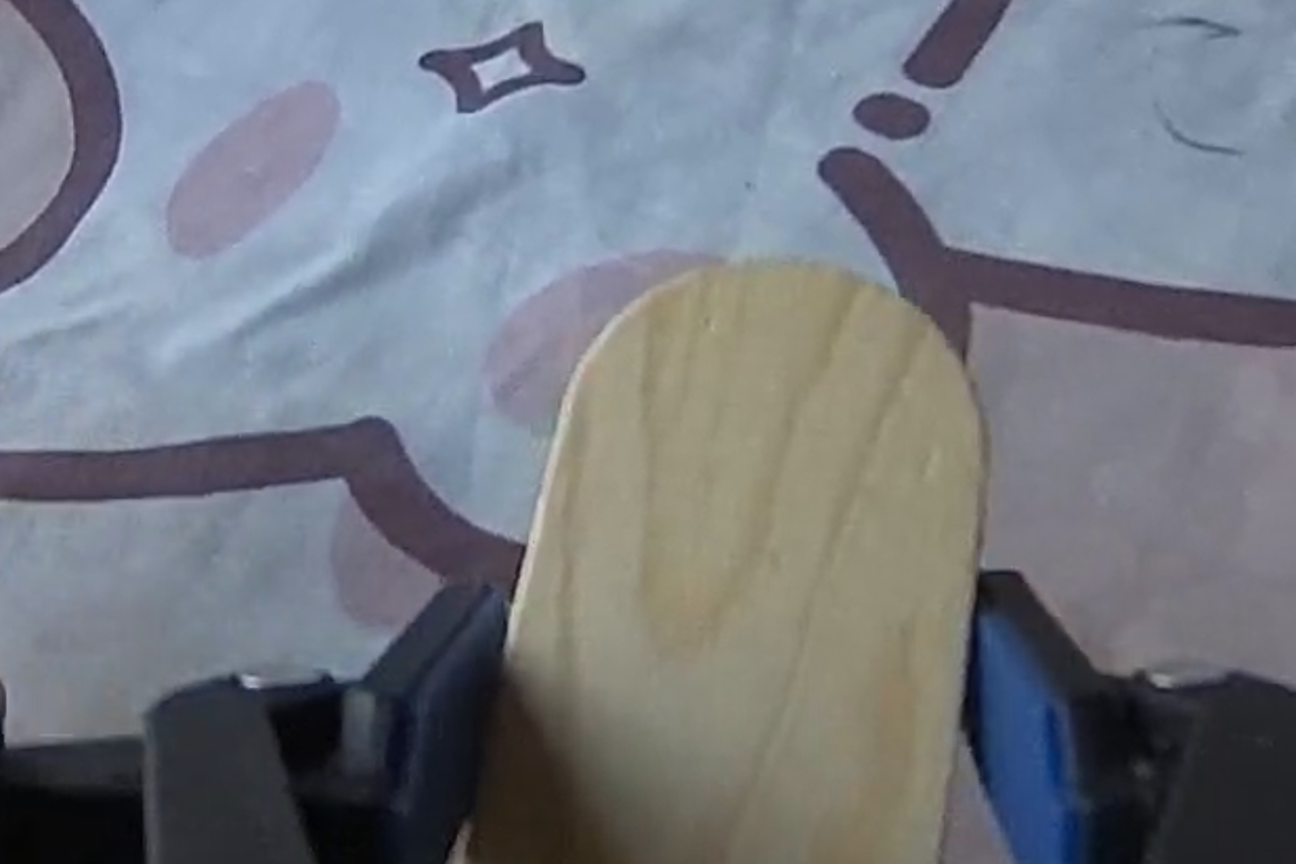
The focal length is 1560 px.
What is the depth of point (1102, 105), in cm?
30.7
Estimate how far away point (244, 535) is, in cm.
26.3
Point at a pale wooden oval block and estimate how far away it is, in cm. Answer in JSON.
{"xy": [705, 829], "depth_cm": 12.1}
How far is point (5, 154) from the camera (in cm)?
33.1
